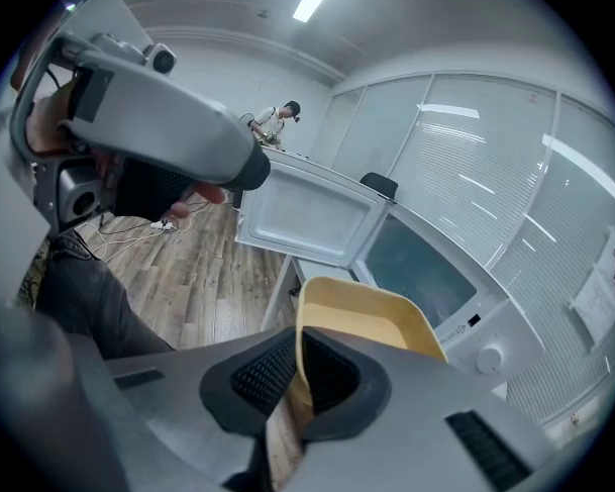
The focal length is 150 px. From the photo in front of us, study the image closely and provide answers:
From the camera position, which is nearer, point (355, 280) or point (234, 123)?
point (234, 123)

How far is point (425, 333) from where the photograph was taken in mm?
133

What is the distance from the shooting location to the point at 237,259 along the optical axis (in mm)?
1306

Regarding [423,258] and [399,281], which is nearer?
[423,258]

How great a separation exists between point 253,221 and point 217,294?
2.910ft

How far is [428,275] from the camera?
0.310 m

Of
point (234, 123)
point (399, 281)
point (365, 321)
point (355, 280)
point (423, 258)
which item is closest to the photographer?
point (234, 123)

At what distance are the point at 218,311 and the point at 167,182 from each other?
1.048m

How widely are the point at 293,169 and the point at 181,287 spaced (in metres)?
1.124

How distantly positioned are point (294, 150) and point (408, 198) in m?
2.488

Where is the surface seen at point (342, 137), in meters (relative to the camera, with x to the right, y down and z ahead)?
(0.520, -1.573, 1.932)

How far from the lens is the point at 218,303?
908 mm

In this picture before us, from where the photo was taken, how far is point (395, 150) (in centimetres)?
118.7

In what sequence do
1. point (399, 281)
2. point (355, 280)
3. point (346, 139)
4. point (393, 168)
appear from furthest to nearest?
point (346, 139)
point (393, 168)
point (355, 280)
point (399, 281)

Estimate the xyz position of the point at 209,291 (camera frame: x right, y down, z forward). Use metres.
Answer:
(-0.698, 0.324, 0.947)

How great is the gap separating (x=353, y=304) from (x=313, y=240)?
0.885 feet

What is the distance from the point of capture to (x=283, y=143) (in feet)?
8.586

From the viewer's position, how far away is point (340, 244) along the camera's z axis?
435mm

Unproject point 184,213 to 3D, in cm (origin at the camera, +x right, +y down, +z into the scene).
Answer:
(-8.6, -2.3, 8.8)

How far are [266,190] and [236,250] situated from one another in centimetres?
123.6

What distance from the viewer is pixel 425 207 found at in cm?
95.1

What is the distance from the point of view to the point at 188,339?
0.642m

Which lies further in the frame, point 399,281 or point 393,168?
point 393,168
